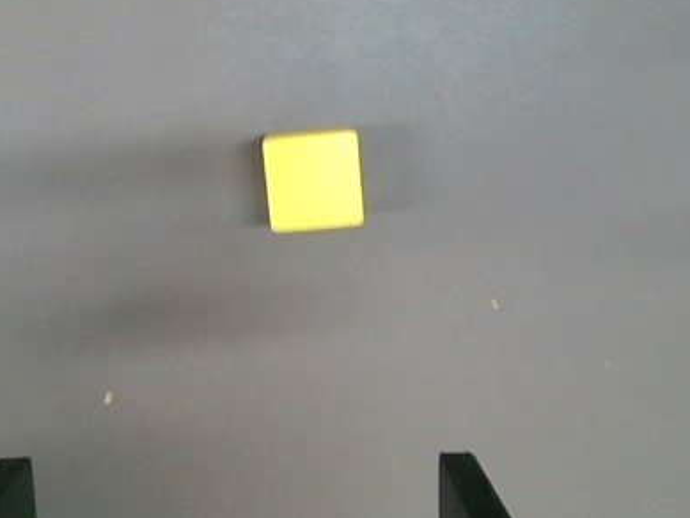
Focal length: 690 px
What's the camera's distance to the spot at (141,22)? Roughly 0.377 metres.
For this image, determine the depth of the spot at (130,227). Roughly 0.405 metres.
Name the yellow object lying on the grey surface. A yellow block.
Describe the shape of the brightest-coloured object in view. It looks square with slightly rounded corners.
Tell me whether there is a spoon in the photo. No, there isn't.
